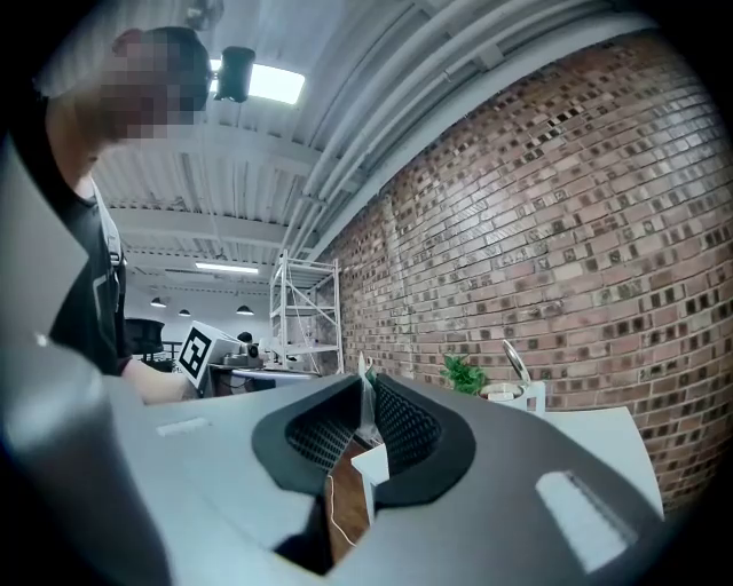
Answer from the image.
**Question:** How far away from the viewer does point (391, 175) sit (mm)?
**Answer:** Looks like 1257 millimeters.

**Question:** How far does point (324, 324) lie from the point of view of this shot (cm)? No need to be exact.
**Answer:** That's 224 centimeters.

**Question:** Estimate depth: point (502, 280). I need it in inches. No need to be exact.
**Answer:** The depth is 24 inches.

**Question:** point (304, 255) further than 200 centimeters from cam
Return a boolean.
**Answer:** true

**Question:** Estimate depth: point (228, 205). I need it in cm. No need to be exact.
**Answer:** Approximately 199 centimeters.

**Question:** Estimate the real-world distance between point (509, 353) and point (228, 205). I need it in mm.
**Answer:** About 3262 millimeters.

